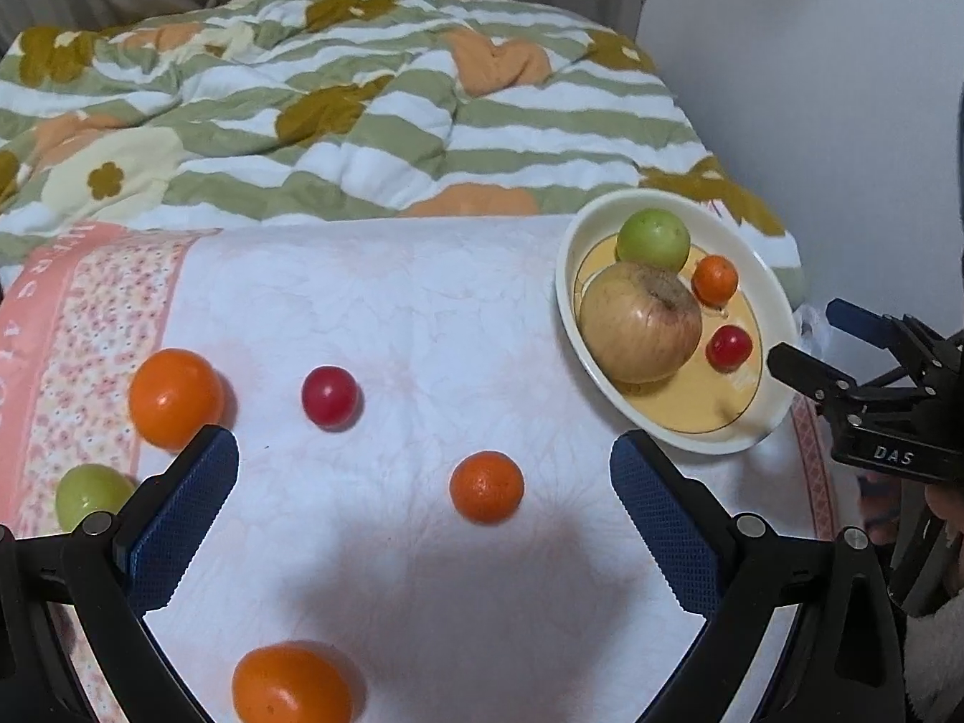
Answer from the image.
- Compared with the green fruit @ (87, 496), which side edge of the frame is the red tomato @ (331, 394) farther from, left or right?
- Left
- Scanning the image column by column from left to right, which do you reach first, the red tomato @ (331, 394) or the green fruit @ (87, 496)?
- The green fruit
